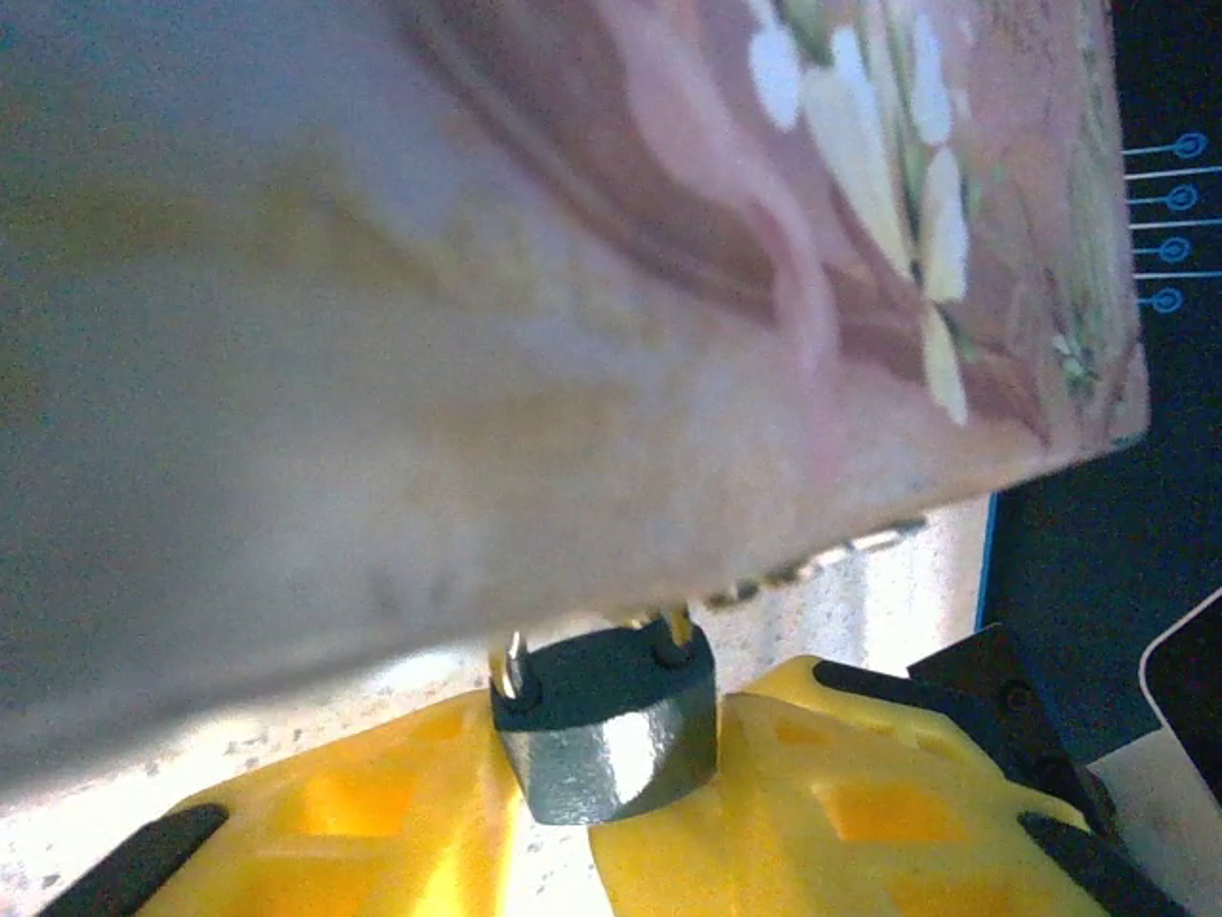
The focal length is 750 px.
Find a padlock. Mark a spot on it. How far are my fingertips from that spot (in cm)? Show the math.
Where the fingertips would meet: pixel (620, 730), depth ≈ 9.3 cm
Padlock: pixel (602, 726), depth ≈ 7.2 cm
Ahead = object depth − fingertip depth = 7.2 − 9.3 = -2.1 cm
Right of the fingertips ≈ -0.2 cm
Down from the fingertips ≈ -0.8 cm
Straight-line distance = √(ahead² + right² + down²) = √((-2.1)² + (-0.2)² + (-0.8)²) = 2.3 cm
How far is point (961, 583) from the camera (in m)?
0.52
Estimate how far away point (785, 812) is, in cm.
6.4
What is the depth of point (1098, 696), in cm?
57.3
